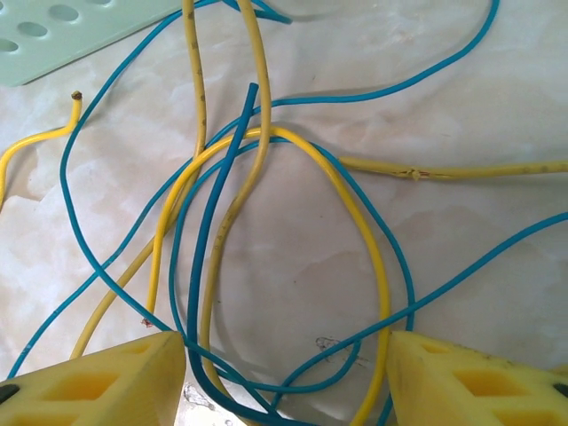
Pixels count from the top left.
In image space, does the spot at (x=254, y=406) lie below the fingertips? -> Yes.
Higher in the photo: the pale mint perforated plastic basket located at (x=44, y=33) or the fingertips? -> In the photo, the pale mint perforated plastic basket located at (x=44, y=33) appears higher than the fingertips.
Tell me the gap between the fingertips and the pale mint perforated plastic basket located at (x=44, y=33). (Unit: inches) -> Around 5.4 inches to the pale mint perforated plastic basket located at (x=44, y=33).
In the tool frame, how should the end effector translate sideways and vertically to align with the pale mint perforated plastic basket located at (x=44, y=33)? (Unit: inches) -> To center the pale mint perforated plastic basket located at (x=44, y=33) on the tool axis, the gripper moves 3.4 inches to the left and 3.1 inches up.
